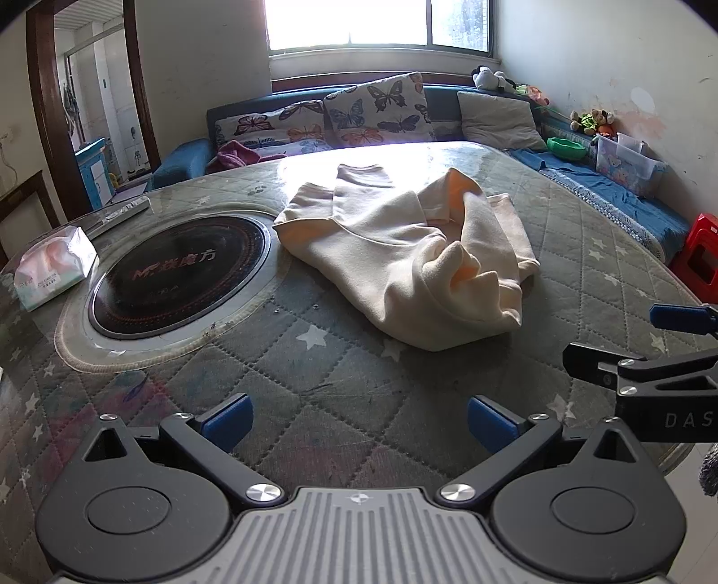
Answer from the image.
Relative to the camera, the spot at pixel column 474, row 307 sits at a depth of 205 mm.
From the camera's viewpoint, the farther of the spot at pixel column 603, row 131 and the spot at pixel column 352, row 393 is the spot at pixel column 603, row 131.
The distance separating the spot at pixel column 474, row 307 and the spot at pixel column 603, row 131 is roughly 2251 mm.
The spot at pixel column 409, row 421 and the spot at pixel column 309, row 481 are 66 mm apart.
For the spot at pixel column 426, row 335 versus the spot at pixel column 309, row 481, closer to the camera is the spot at pixel column 309, row 481.
From the camera's viewpoint, the closer of the spot at pixel column 192, row 508 and the spot at pixel column 409, row 421 is the spot at pixel column 192, row 508.
A straight line from the spot at pixel column 426, row 335 to the spot at pixel column 352, row 393 would be 61 mm long.
